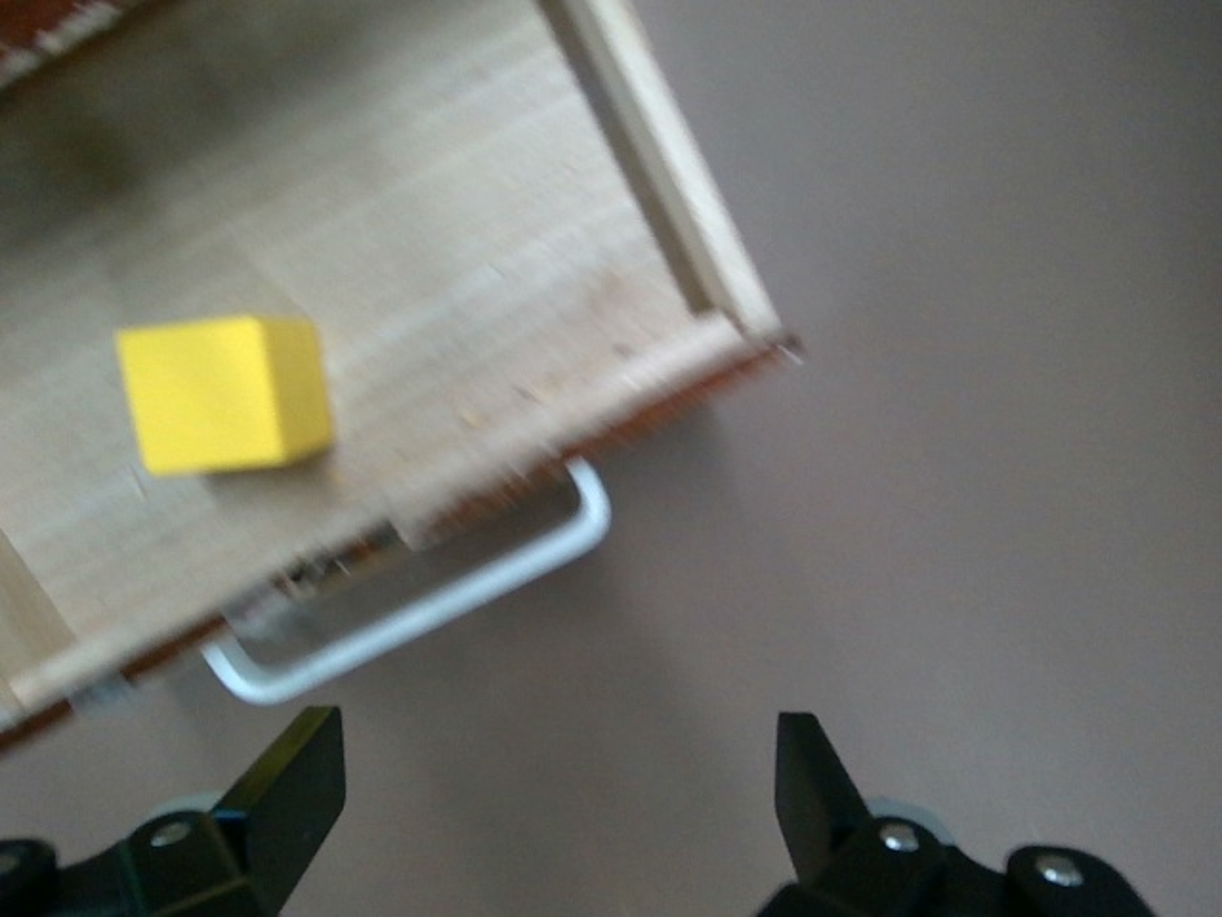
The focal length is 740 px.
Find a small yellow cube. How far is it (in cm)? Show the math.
Pixel: (226, 392)
Opposite edges: (216, 320), (234, 468)
Size in the image = sqrt((234 - 216)^2 + (468 - 320)^2) = 149 px
Physical size ≈ 5.1 cm
Depth = focal length * physical size / size in the image = 740 * 5.1 / 149 = 25.3 cm
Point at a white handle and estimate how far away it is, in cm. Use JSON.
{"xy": [256, 682], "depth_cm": 28.9}
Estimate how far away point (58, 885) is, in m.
0.102
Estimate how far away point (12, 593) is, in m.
0.295
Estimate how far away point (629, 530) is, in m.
0.423
